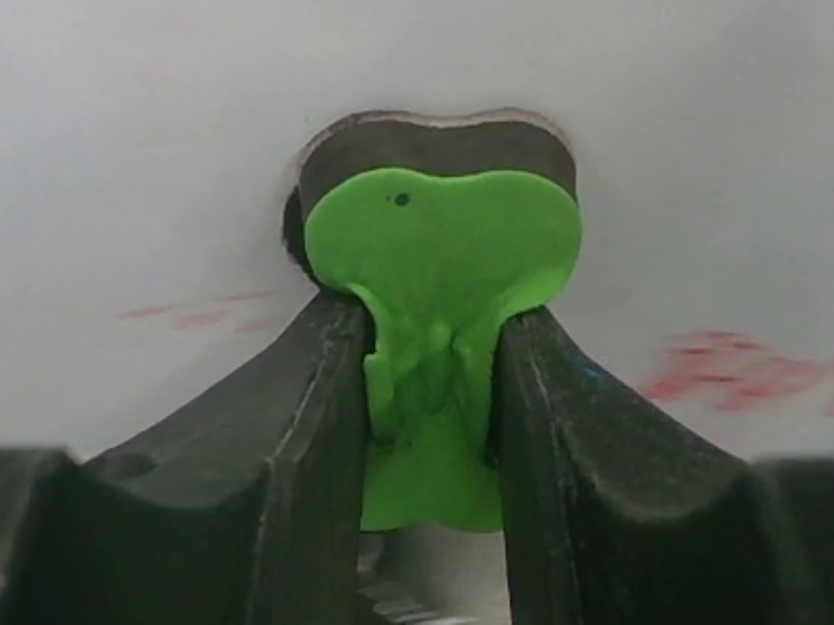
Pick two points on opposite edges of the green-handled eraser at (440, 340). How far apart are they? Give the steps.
Actual size ≈ 6.0 cm
Edge pixels: (437, 119), (444, 524)
Apparent size = √((444 - 437)² + (524 - 119)²) = 405 px
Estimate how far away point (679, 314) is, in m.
0.154
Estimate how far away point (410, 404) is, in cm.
13.0
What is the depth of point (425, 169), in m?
0.118
